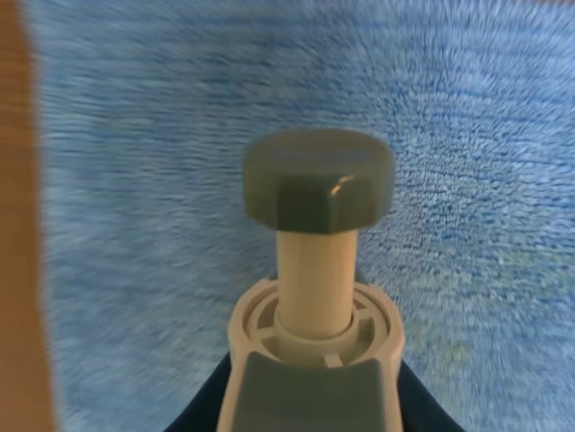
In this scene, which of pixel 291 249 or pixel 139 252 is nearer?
pixel 291 249

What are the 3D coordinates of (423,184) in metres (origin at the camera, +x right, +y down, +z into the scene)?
(0.054, -0.013, 0.152)

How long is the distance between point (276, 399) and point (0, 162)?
0.604 ft

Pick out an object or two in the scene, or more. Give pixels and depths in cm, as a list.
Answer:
- blue cloth [524, 180]: 14.5 cm

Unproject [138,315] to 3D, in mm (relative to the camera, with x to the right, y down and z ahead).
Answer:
(-71, 47, 187)

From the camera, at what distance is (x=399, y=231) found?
15.7cm

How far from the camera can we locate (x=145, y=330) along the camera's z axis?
0.188 meters

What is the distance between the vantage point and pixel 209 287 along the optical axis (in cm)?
17.7

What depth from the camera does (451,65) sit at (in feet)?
0.465

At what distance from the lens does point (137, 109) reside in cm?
16.7

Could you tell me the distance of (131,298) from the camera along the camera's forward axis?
185mm

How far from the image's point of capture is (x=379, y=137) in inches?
5.94

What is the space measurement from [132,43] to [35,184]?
0.080 m

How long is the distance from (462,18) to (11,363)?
0.870 feet

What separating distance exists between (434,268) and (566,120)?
0.073m

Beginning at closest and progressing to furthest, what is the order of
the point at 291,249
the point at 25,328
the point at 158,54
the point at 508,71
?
the point at 291,249 → the point at 508,71 → the point at 158,54 → the point at 25,328

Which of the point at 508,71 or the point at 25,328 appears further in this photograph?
the point at 25,328

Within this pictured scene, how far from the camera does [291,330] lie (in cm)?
8.7
